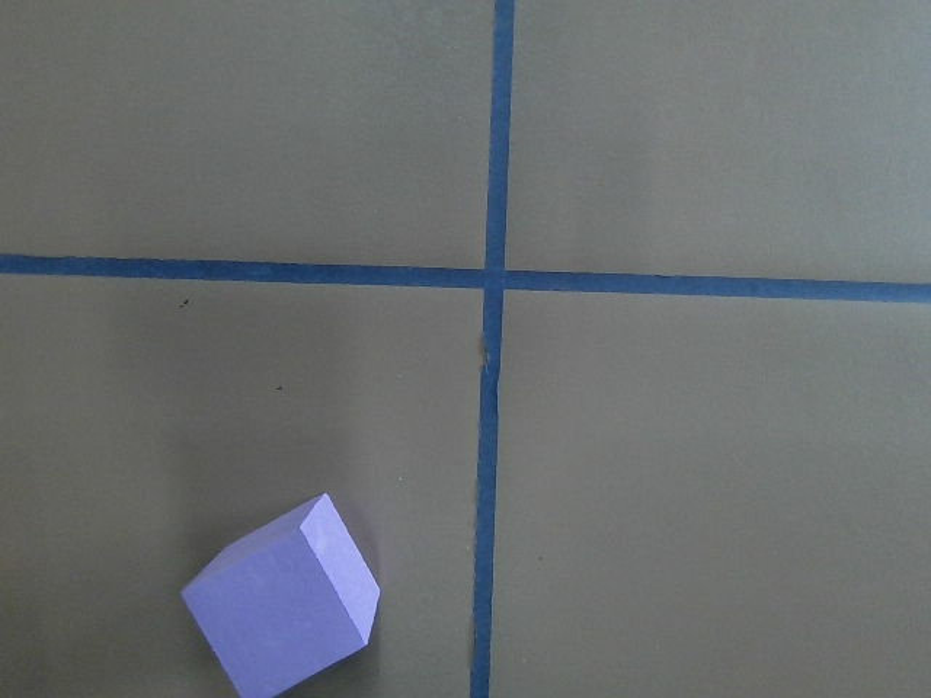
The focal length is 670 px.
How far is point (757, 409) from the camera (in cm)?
35.6
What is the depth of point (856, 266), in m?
0.35
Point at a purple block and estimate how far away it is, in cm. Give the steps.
Position in the image: (285, 595)
Edges: (210, 644), (363, 559)
Size in pixels = sqrt((363 - 210)^2 + (644 - 559)^2) = 175 px
Real size: about 7.8 cm
Distance = focal length * real size / size in pixels = 670 * 7.8 / 175 = 29.9 cm
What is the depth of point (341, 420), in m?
0.35
